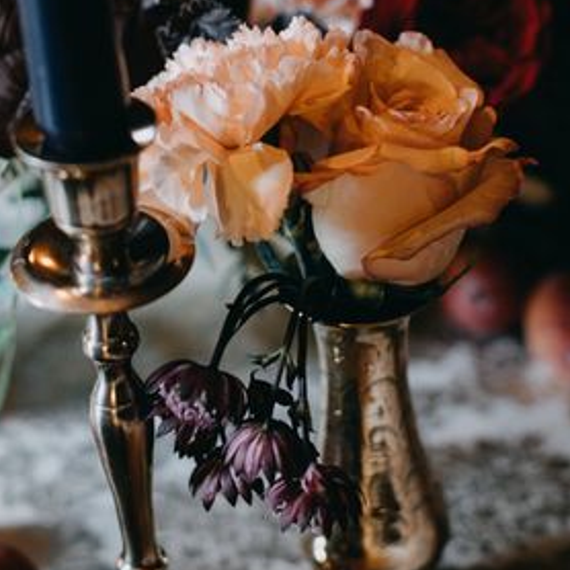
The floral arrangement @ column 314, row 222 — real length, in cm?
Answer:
13.9
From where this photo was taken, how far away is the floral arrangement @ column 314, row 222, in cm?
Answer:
65.0
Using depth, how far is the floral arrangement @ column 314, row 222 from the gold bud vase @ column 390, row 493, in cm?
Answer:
11.9
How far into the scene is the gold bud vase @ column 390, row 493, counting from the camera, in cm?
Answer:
72.3
